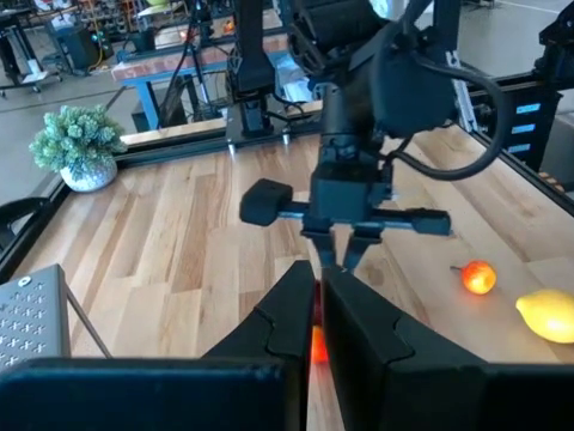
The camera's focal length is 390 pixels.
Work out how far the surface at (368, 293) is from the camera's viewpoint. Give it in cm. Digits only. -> 8.3
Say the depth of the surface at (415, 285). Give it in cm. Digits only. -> 41.0
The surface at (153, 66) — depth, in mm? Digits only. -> 1556
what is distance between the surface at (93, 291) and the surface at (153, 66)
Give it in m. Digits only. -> 1.319
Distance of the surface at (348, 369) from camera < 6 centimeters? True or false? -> false
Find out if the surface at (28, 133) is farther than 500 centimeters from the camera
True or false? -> false
